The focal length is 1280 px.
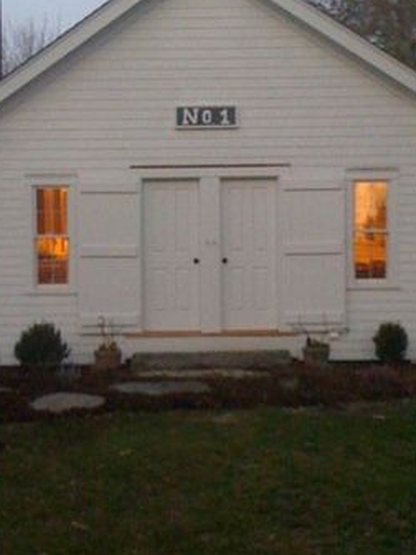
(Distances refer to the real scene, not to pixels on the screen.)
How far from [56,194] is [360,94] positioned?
411 centimetres

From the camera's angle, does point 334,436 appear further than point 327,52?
No

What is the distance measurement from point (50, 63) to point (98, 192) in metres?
1.73

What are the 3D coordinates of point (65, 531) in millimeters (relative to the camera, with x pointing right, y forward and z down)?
(-910, 8149, 1614)

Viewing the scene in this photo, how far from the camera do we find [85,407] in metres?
12.8

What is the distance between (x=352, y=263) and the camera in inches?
650

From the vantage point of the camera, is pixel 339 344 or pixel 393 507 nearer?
pixel 393 507

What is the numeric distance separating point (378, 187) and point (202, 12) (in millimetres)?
3203

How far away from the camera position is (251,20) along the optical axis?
16.4 metres

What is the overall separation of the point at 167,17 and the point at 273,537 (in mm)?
9814

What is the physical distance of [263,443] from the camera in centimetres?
1055

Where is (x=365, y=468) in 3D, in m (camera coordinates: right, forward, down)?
(1.20, 9.77, 1.45)

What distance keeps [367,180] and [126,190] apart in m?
3.11

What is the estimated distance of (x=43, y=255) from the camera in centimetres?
1651

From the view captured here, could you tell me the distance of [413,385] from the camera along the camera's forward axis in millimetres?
14075

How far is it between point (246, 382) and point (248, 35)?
15.9ft

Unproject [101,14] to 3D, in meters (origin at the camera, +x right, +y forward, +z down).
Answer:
(-1.33, 15.93, -3.29)

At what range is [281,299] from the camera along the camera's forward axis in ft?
53.8

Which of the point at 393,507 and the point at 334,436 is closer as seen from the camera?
the point at 393,507

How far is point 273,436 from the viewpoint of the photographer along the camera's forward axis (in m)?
10.9

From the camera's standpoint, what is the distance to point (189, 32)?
53.8 ft

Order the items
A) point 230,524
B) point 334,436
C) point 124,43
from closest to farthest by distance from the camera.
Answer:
point 230,524, point 334,436, point 124,43

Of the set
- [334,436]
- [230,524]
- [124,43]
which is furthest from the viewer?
[124,43]
